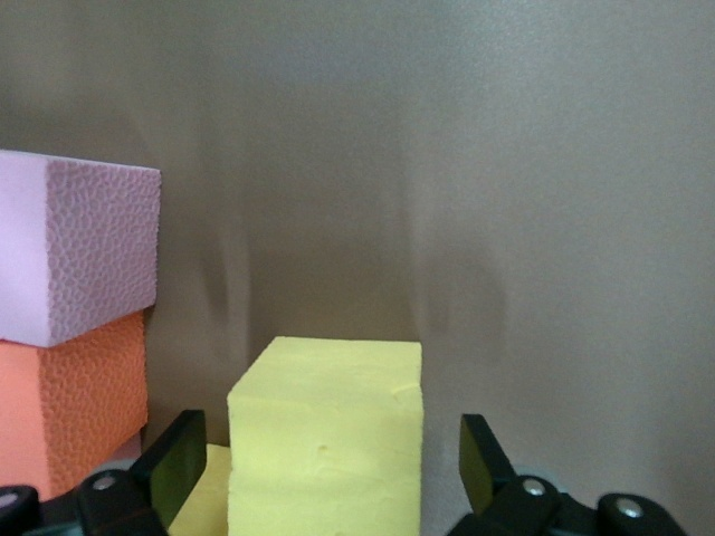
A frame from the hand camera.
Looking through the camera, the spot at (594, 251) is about 16.7 cm away.
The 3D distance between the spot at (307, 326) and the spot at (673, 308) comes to 14.6 cm.
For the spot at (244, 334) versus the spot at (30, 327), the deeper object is the spot at (244, 334).
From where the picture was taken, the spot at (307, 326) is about 18.5 cm away.
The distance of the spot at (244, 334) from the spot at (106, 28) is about 13.7 cm.
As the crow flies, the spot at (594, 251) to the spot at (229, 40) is 16.5 cm.
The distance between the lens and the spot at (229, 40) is 16.9 cm.
